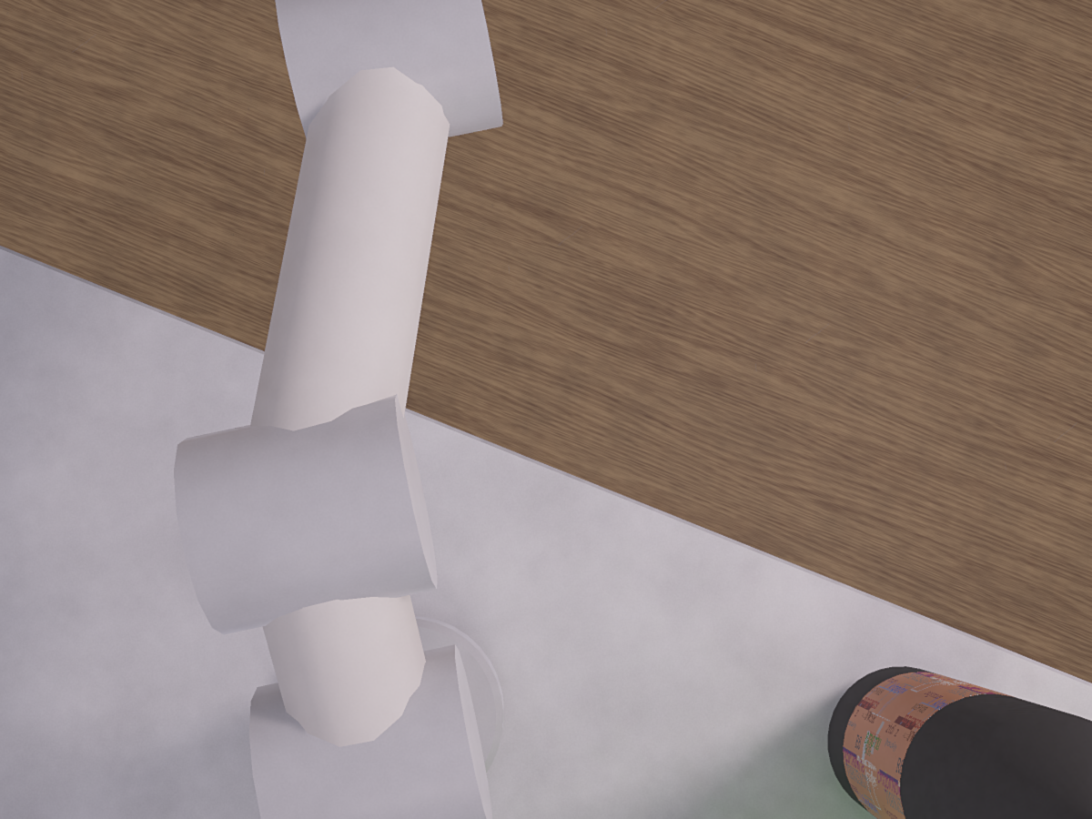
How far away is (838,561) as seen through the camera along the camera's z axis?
1.711 metres

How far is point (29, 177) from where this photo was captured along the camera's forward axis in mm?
1747

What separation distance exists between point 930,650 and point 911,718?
0.146 m

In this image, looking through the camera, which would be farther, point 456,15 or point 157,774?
point 157,774

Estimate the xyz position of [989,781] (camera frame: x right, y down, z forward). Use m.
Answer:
(0.179, 0.150, 0.552)

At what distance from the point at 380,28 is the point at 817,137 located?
1.249 meters

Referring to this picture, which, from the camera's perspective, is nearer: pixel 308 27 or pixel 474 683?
pixel 308 27

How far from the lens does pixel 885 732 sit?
68.5cm

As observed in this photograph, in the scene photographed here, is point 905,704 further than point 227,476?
Yes

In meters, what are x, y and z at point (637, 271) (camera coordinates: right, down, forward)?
(0.117, -0.176, 1.746)

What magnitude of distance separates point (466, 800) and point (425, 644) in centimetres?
19.5

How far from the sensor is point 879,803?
0.689 meters

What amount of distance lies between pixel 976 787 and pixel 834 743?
22.6 cm

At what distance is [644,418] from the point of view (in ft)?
5.664

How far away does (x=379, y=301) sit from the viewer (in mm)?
578

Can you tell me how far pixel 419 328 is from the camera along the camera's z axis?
5.689 ft

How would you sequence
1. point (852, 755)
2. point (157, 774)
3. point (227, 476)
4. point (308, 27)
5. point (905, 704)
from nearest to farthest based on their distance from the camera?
point (227, 476), point (308, 27), point (905, 704), point (852, 755), point (157, 774)

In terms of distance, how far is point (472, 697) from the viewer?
2.492 ft

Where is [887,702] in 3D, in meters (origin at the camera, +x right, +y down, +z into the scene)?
(0.179, 0.154, 0.714)

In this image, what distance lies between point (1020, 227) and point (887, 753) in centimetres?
124.5

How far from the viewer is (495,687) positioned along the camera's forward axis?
2.502 ft

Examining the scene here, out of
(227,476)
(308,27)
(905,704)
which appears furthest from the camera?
(905,704)

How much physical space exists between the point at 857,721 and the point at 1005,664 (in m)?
0.119
